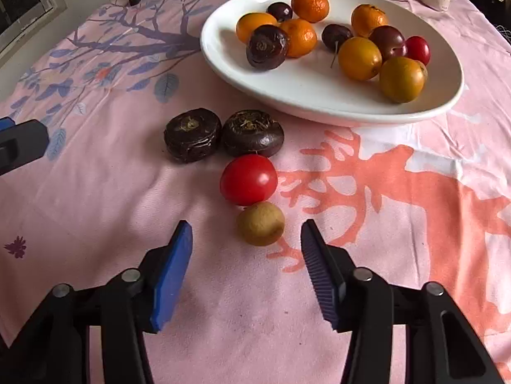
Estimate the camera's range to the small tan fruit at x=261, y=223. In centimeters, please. It's roughly 12.6 cm from the lens.
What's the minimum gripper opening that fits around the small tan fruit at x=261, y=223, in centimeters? 2.5 cm or so.
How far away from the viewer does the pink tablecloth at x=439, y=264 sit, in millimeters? Depth: 113 mm.
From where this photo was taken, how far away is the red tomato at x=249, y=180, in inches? Roughly 5.4 in from the viewpoint.
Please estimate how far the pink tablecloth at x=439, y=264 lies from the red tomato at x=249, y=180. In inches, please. My estimate is 5.0 in.
